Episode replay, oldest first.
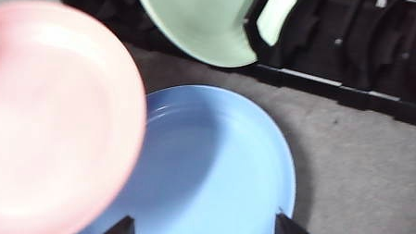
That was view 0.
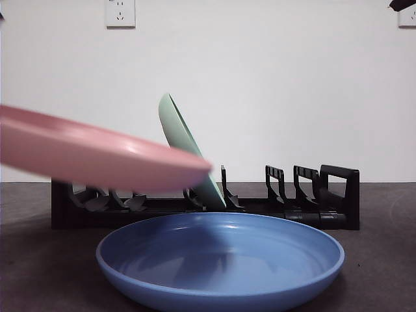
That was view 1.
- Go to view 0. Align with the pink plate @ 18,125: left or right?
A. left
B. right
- A. left
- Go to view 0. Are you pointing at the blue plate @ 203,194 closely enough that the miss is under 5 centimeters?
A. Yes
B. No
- B. No
